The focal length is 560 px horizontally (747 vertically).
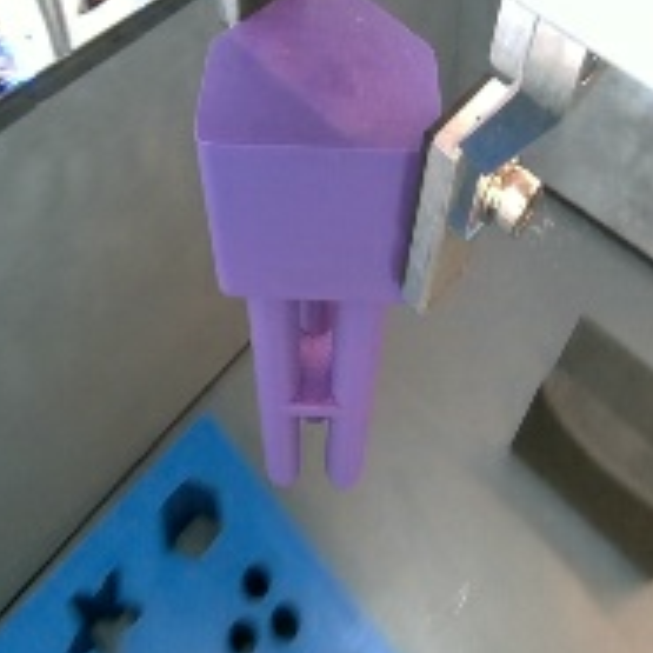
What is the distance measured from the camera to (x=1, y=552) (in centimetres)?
37.4

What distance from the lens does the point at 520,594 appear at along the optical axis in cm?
40.4

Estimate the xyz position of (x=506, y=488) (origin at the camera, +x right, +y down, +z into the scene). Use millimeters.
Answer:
(140, 95, 439)

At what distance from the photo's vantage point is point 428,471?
44.3 centimetres

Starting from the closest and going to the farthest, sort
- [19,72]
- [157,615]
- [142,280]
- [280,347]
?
[280,347]
[157,615]
[142,280]
[19,72]

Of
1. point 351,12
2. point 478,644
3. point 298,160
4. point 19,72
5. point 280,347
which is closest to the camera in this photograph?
point 298,160

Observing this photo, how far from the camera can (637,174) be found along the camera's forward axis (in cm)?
54.3

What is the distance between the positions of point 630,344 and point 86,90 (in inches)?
19.13

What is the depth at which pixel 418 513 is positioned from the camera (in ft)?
1.403

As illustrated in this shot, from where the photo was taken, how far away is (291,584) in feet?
1.153

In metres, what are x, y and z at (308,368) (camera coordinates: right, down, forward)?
(-0.007, 0.012, 0.216)

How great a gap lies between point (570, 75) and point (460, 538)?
36.6 cm

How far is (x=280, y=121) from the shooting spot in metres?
0.133

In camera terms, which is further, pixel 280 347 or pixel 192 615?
pixel 192 615

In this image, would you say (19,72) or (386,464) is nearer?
(386,464)

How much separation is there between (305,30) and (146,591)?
0.292 m

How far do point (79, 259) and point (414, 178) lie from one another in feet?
1.093

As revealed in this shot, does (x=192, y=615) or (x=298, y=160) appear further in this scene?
(x=192, y=615)

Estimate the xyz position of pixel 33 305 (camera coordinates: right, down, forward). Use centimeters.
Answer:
(-20.7, -1.1, 38.2)

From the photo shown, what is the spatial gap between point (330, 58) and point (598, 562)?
15.13 inches

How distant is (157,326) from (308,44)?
0.324m

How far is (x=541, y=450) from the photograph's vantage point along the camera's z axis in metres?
0.427

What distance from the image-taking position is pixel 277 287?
0.159 metres
